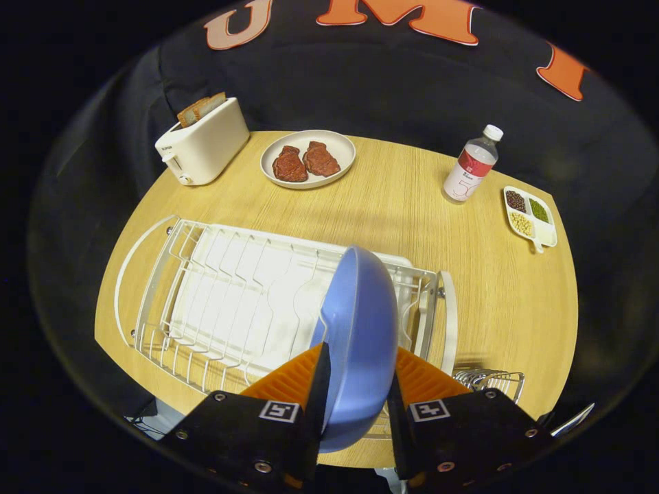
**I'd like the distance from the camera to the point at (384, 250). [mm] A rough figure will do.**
337

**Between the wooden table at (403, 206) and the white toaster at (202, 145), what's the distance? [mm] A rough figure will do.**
408

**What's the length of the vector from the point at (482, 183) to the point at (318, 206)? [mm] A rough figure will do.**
358

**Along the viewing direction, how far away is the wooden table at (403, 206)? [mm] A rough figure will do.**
373

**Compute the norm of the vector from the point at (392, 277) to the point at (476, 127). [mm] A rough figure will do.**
456

